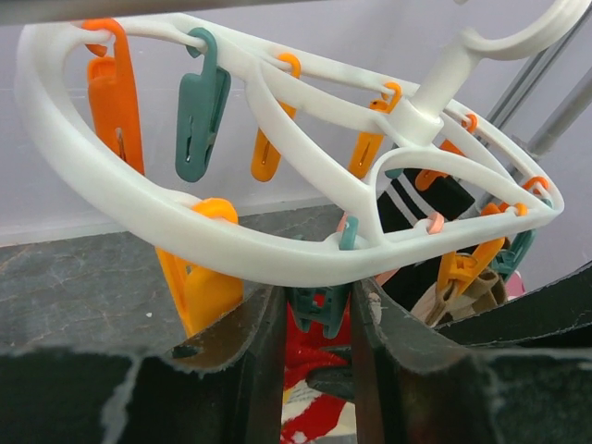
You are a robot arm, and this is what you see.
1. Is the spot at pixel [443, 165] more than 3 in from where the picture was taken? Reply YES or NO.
YES
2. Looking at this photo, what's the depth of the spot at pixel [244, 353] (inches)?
I'd estimate 2.8 in.
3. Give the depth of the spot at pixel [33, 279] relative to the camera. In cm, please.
I'd estimate 57.2 cm.
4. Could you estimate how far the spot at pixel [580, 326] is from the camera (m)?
Depth: 0.120 m.
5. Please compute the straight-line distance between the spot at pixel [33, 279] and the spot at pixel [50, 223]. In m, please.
Roughly 0.090 m in a straight line.
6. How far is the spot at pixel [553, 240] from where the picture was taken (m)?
Roughly 0.693 m from the viewpoint.
